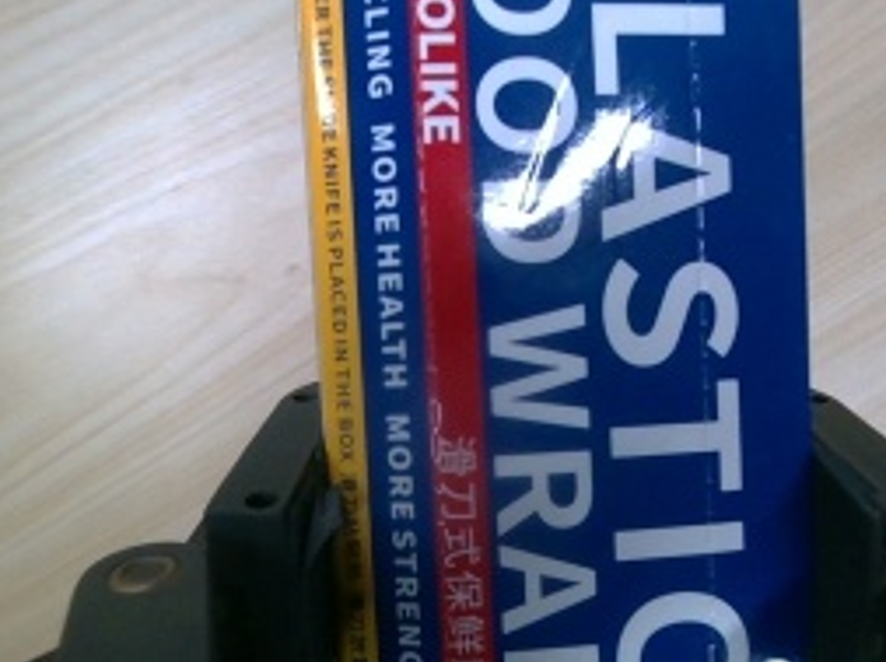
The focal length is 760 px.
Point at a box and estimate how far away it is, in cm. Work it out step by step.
Pixel: (555, 106)
Edges: (322, 388), (805, 378)
Span in pixels = sqrt((805 - 322)^2 + (388 - 378)^2) = 483 px
Actual span ≈ 5.3 cm
Distance from the camera = focal length * actual span / span in pixels = 760 * 5.3 / 483 = 8.3 cm
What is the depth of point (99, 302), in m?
0.20
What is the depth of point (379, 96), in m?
0.08
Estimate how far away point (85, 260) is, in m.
0.20
